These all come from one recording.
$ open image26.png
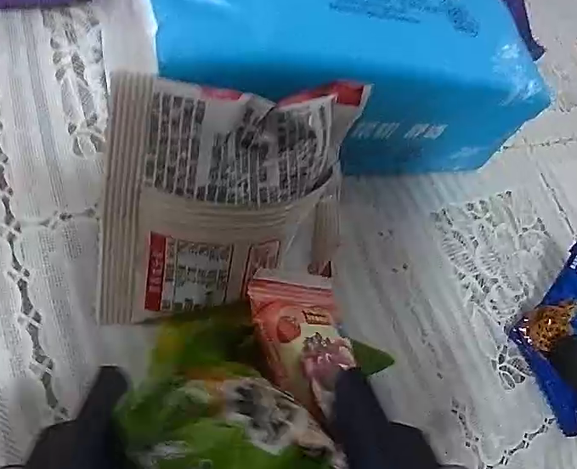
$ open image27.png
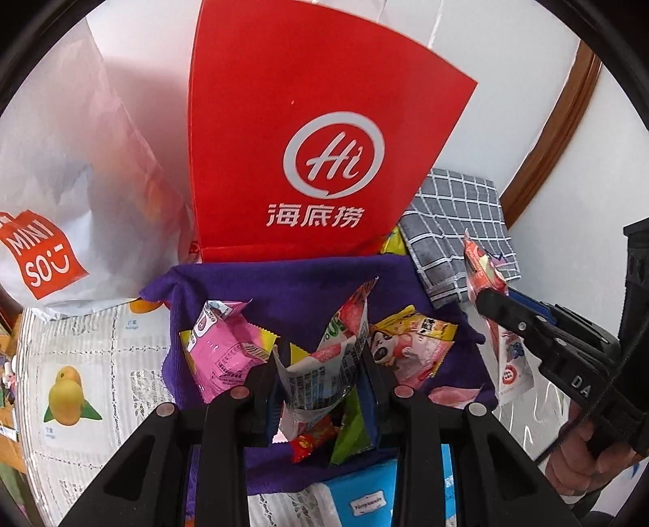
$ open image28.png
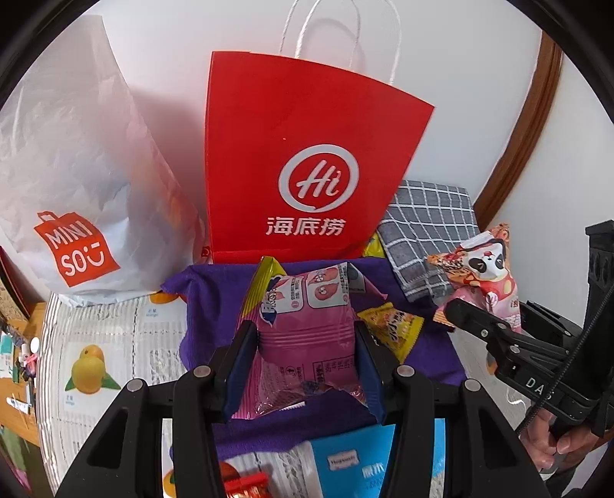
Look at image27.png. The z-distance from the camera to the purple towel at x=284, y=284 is 271 mm.
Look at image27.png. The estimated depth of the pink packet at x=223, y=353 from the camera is 156 mm.
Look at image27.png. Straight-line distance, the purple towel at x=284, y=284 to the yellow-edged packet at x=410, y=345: 146 mm.
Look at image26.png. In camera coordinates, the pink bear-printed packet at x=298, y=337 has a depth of 131 mm.
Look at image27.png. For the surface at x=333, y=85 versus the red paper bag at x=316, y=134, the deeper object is the red paper bag at x=316, y=134.
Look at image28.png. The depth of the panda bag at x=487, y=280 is 123 mm.
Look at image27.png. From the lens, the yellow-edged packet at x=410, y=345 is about 213 mm away.
